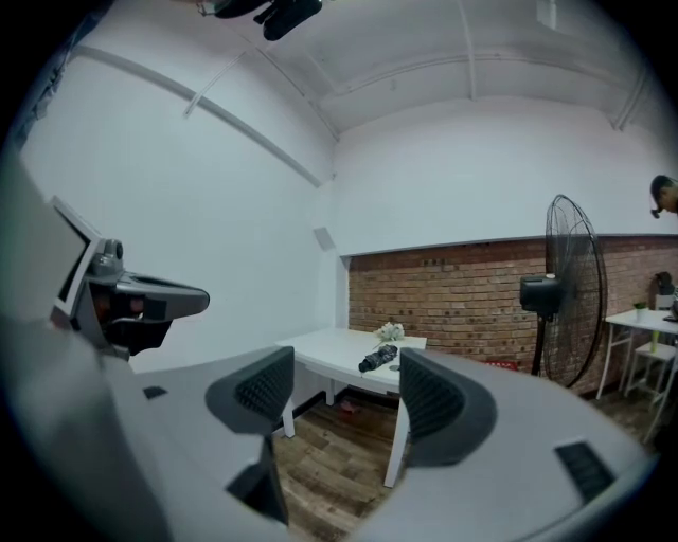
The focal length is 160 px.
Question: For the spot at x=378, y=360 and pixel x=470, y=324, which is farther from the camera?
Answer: Pixel x=470, y=324

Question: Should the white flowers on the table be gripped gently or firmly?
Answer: Gently

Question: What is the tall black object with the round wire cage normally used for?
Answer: Blowing air to cool people

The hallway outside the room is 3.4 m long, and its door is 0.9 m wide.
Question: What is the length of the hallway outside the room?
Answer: The hallway outside the room is 3.4 m long.

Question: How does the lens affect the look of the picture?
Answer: It is a wide fisheye view, with curved lines and dark corners.

